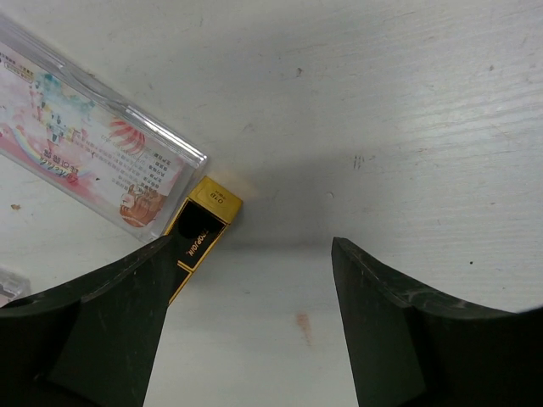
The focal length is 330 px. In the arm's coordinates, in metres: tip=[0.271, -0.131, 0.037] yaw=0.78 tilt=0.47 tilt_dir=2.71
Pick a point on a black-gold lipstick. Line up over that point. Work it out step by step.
Black-gold lipstick: pixel (200, 237)
Spot straight below the gripper: (262, 221)
Offset right in the image: about -0.025 m
Offset up in the image: about -0.001 m
Image right, in the arm's axes = (cos(yaw), sin(yaw)) = (cos(0.78), sin(0.78)) = (0.711, 0.703)
Image up, in the arm's axes = (-sin(yaw), cos(yaw)) = (-0.703, 0.711)
Move = offset right * image right + offset up * image up = -0.025 * (0.711, 0.703) + (-0.001) * (-0.703, 0.711) = (-0.017, -0.018) m
Target = tip + move = (0.271, -0.131) + (-0.017, -0.018) = (0.254, -0.149) m
Length of the move = sqrt((-0.017)^2 + (-0.018)^2) = 0.025 m
Lined up to begin with (within 0.02 m)? 0.025 >= 0.02, so no
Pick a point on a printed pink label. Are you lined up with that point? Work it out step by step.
Printed pink label: pixel (93, 144)
Spot straight below the gripper: (262, 221)
Offset right in the image: about -0.074 m
Offset up in the image: about 0.040 m
Image right, in the arm's axes = (cos(yaw), sin(yaw)) = (cos(0.78), sin(0.78)) = (0.711, 0.703)
Image up, in the arm's axes = (-sin(yaw), cos(yaw)) = (-0.703, 0.711)
Move = offset right * image right + offset up * image up = -0.074 * (0.711, 0.703) + 0.040 * (-0.703, 0.711) = (-0.081, -0.024) m
Target = tip + move = (0.271, -0.131) + (-0.081, -0.024) = (0.190, -0.155) m
Length of the move = sqrt((-0.081)^2 + (-0.024)^2) = 0.084 m
Lined up (within 0.02 m)? 0.084 >= 0.02, so no
